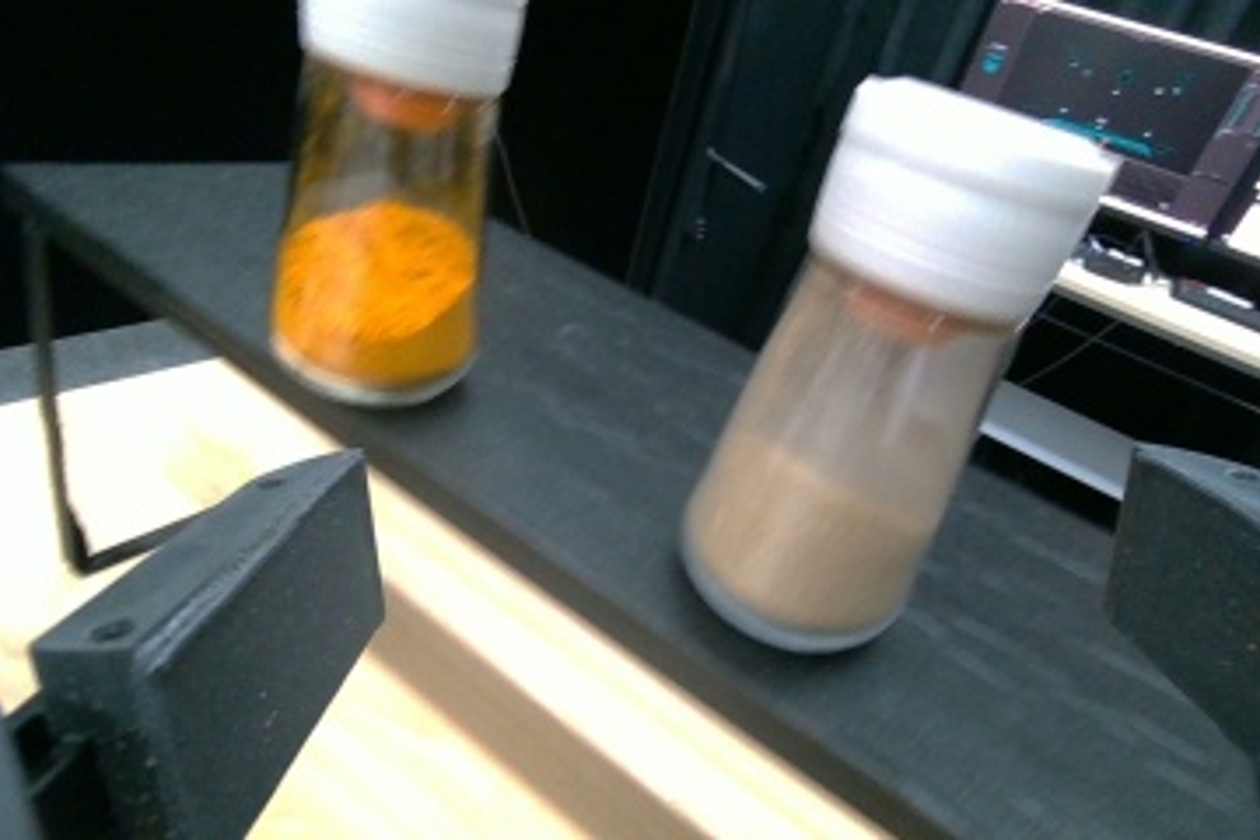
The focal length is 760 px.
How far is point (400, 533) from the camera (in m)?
0.414
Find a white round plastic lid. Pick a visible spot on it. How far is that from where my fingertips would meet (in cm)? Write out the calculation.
Where the fingertips would meet: pixel (731, 463), depth: about 11.2 cm
White round plastic lid: pixel (439, 43), depth: about 16.4 cm
Forward = object depth - fingertip depth = 16.4 - 11.2 = 5.2 cm
Right of the fingertips: about -5.9 cm
Down from the fingertips: about -8.8 cm
Total distance = sqrt(forward^2 + right^2 + down^2) = sqrt(5.2^2 + (-5.9)^2 + (-8.8)^2) = 11.8 cm
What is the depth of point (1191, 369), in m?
2.024
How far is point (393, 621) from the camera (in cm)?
36.2
